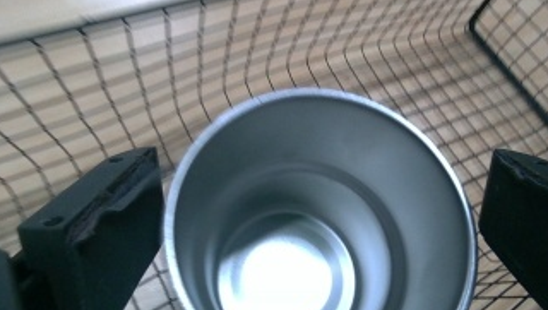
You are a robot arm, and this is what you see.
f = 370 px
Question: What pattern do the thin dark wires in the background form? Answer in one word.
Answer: Grid

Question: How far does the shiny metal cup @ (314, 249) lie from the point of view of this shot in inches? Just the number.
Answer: 4.5

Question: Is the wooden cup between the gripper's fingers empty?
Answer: It looks empty, but it's metal, not wooden.

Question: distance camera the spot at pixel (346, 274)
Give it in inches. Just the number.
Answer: 4.3

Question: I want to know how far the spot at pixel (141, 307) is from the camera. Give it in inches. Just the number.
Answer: 6.1

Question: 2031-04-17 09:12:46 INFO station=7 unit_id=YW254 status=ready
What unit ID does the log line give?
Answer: The unit ID is YW254.

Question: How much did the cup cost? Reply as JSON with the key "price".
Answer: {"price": "can't tell from the photo"}

